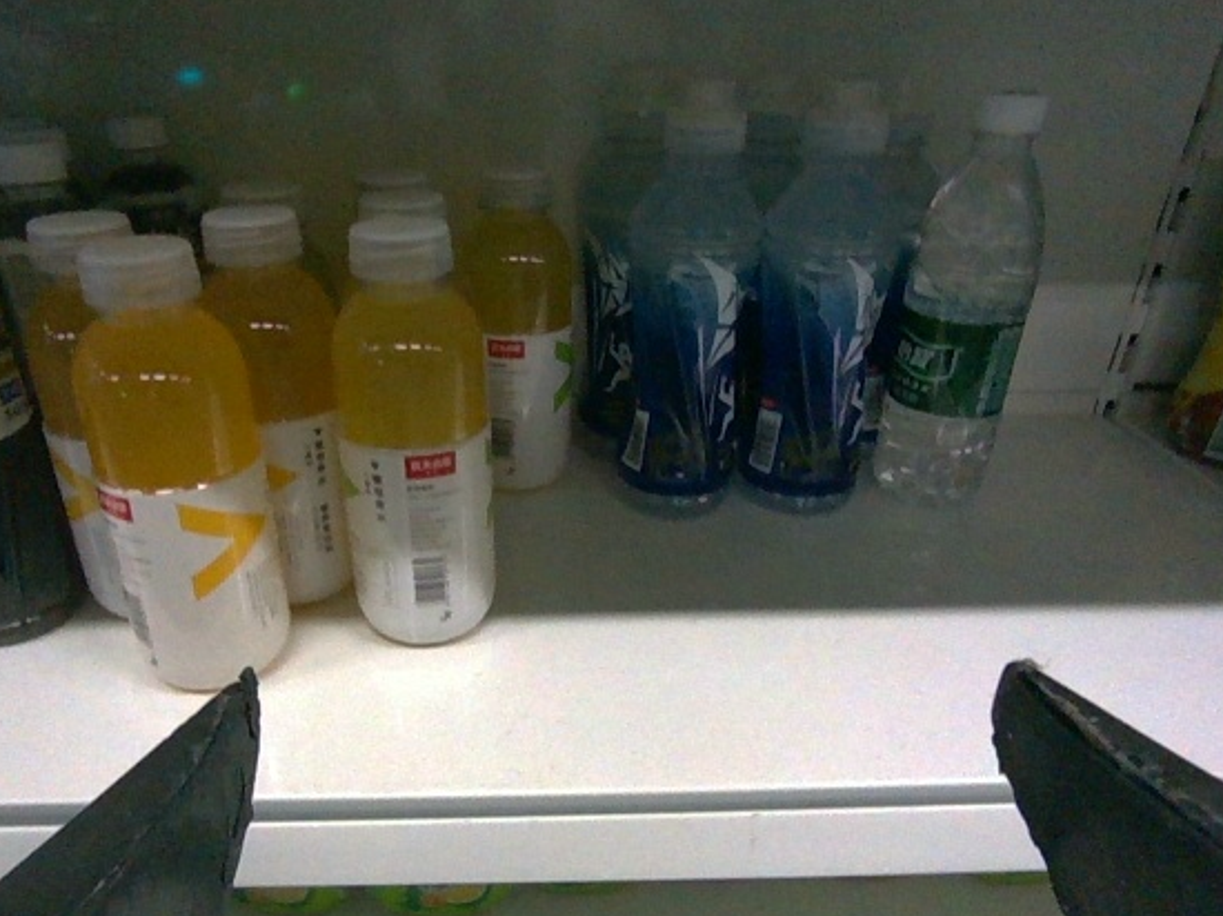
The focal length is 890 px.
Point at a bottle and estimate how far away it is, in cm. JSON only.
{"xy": [975, 267], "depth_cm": 46.9}
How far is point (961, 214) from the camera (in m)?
0.467
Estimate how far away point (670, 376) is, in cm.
48.8
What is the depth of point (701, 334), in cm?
47.4
